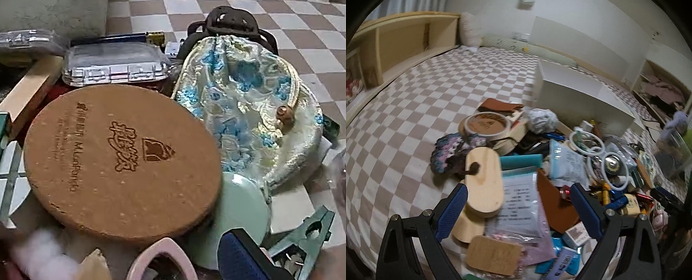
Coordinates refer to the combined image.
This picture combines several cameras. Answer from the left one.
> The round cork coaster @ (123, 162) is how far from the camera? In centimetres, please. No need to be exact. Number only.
15
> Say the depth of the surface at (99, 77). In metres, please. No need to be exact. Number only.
0.20
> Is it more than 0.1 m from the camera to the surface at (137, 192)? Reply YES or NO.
YES.
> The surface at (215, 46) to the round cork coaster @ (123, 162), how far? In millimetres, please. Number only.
103
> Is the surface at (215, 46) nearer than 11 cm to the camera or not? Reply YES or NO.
NO.
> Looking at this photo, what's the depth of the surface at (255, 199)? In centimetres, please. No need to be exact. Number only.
16
